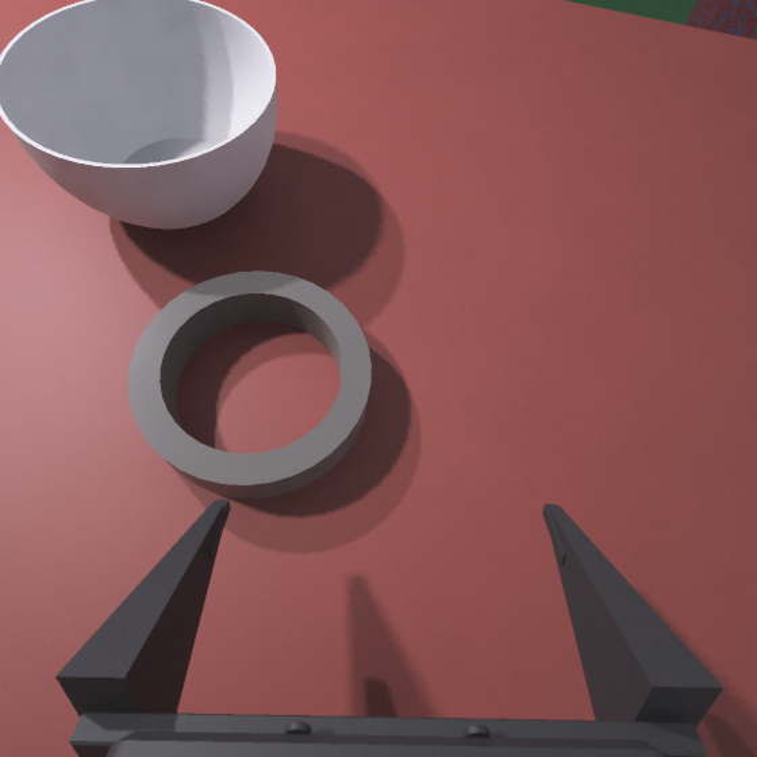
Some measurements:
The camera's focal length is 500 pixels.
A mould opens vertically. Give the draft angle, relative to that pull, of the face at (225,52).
10°
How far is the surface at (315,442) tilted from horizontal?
0°
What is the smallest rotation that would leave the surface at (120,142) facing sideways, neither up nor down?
42°
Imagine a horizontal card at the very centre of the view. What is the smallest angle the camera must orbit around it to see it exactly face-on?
26°
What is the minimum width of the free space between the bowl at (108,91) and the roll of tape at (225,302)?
3 centimeters
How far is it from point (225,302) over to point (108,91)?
15 centimeters
